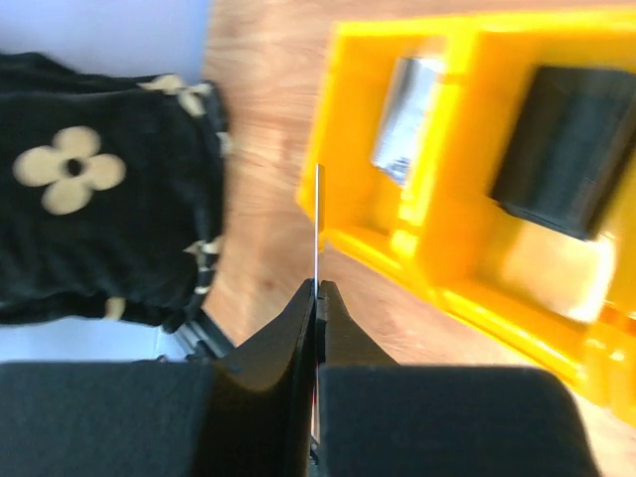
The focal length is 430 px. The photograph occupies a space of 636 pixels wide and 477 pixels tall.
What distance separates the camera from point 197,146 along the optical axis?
0.608 meters

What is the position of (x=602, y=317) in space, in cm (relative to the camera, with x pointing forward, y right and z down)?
(16.8, 11.6, 3.2)

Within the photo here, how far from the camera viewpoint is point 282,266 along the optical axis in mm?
511

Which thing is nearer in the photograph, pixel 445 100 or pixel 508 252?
pixel 445 100

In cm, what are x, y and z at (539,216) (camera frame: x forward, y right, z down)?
(24.6, 13.1, -1.3)

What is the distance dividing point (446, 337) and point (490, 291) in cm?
6.3

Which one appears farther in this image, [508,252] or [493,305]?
[508,252]

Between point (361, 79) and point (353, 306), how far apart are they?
206 millimetres

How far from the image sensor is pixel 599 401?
19.4 cm

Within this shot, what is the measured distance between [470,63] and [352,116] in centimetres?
12.8

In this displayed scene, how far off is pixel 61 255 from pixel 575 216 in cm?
55.9

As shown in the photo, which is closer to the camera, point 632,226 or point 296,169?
point 632,226

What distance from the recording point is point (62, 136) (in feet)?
1.690

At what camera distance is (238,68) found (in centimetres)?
62.6

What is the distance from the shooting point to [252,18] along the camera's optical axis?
0.593 meters

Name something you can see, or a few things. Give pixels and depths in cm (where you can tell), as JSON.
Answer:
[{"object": "black block", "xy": [571, 149], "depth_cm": 23.2}, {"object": "single card", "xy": [318, 214]}]

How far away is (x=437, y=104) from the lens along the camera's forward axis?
0.783ft

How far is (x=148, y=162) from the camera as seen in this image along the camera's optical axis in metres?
0.567
